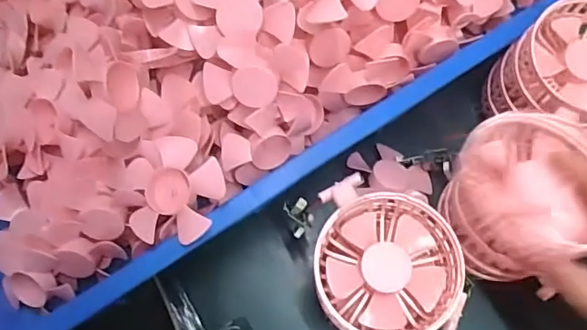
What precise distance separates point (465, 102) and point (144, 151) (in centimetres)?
27.7

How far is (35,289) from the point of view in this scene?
1.209 ft

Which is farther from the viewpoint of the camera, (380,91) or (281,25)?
(380,91)

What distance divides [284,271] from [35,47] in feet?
0.888

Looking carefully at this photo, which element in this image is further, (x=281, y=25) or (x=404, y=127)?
(x=404, y=127)

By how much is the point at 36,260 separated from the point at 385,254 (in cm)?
23.6

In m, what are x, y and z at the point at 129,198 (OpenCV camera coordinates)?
(-0.111, 0.023, 0.336)

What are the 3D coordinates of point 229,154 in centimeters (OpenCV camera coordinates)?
(-4.6, -0.8, 35.7)

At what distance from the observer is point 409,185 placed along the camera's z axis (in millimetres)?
404

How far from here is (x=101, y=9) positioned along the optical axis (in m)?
0.383

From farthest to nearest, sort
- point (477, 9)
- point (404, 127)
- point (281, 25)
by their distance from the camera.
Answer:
1. point (404, 127)
2. point (477, 9)
3. point (281, 25)

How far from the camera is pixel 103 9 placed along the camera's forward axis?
1.259 feet

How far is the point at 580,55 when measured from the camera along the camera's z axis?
35.6 cm

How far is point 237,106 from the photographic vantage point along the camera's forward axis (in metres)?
0.356

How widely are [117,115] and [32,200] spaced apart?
10.1 centimetres

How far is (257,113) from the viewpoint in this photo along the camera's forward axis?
34.2 centimetres

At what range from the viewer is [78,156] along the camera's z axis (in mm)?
345

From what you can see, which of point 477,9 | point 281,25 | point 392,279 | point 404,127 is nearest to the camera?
point 392,279

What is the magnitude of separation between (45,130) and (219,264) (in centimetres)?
16.5

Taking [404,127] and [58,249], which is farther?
[404,127]

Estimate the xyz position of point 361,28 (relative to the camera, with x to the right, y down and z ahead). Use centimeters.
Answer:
(5.1, -10.3, 37.3)

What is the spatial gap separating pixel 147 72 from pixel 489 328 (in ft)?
1.062

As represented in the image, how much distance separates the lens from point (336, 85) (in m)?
0.369
